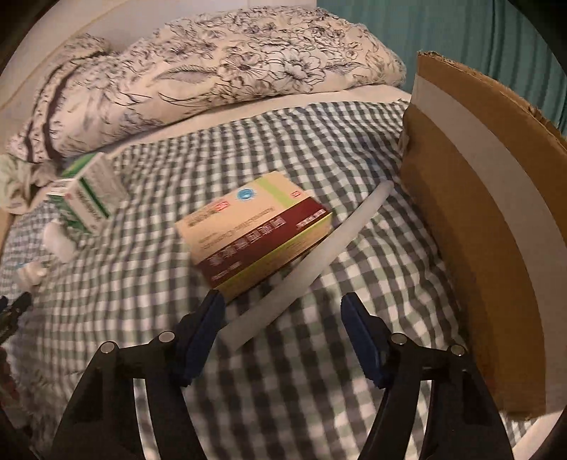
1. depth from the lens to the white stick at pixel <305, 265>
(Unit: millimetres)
155 mm or so.
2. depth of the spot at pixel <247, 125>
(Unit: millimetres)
304 mm or so.
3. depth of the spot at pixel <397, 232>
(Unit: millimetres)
177 mm or so.
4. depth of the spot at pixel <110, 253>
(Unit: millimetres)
179 mm or so.
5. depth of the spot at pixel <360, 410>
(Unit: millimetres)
99 mm or so.
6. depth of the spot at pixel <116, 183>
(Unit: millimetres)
214 mm or so.
